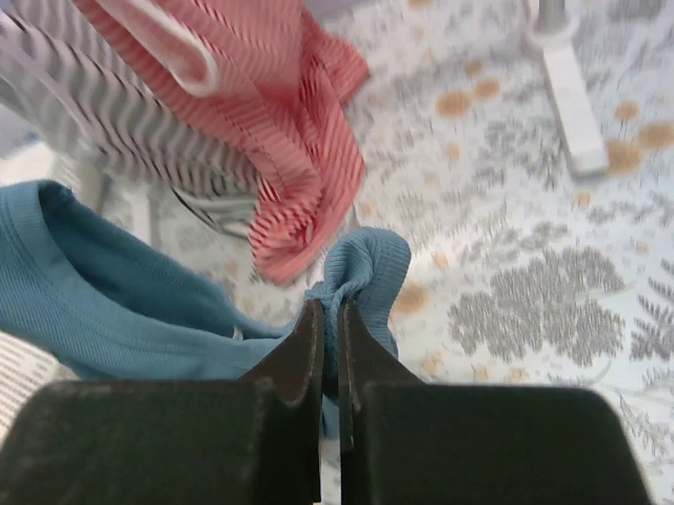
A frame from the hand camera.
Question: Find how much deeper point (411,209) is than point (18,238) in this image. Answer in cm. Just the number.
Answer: 25.4

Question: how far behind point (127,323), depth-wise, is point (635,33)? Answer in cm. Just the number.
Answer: 22.5

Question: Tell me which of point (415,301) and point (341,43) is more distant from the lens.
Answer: point (341,43)

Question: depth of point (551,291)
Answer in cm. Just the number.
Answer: 37.5

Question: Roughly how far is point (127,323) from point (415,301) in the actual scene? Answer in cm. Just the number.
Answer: 27.9

